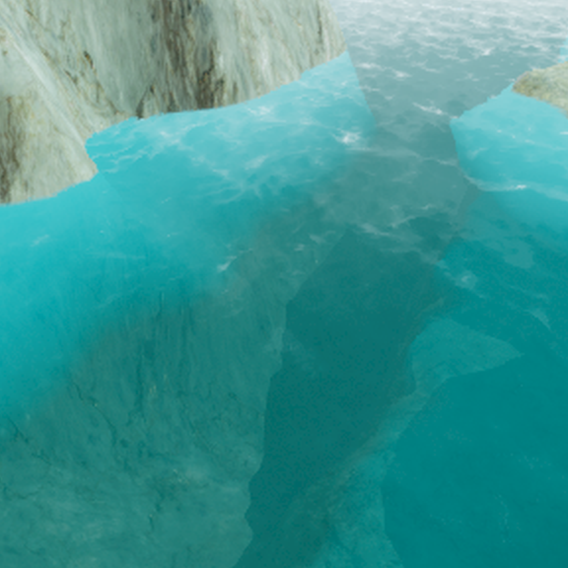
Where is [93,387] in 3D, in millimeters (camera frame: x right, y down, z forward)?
(-5476, 2865, 18040)

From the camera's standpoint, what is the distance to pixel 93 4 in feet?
67.5

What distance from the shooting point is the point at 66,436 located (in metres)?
16.8

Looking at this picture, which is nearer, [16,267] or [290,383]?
[16,267]

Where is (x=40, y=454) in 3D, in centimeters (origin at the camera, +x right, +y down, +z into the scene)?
(-623, 424, 1614)

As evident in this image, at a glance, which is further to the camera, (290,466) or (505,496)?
(290,466)

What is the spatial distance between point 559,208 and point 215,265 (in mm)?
10970

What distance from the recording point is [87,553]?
49.5 feet

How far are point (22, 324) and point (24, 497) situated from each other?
4.03 meters

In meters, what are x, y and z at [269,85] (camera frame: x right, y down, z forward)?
(-0.63, -8.09, 24.90)

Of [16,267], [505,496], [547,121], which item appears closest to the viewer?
[505,496]

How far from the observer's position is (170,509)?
17756 millimetres

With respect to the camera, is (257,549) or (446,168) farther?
(446,168)

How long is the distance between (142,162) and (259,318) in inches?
276

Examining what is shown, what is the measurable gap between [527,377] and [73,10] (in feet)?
58.2

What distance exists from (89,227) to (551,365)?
41.4 feet

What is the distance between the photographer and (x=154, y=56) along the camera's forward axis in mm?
22156

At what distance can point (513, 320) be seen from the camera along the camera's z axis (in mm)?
18959

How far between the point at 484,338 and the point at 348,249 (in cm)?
997

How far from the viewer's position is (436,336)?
59.9 feet

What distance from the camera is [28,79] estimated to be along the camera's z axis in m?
16.4

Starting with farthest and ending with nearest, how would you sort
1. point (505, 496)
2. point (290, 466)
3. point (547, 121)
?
1. point (547, 121)
2. point (290, 466)
3. point (505, 496)

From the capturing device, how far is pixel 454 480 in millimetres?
14368
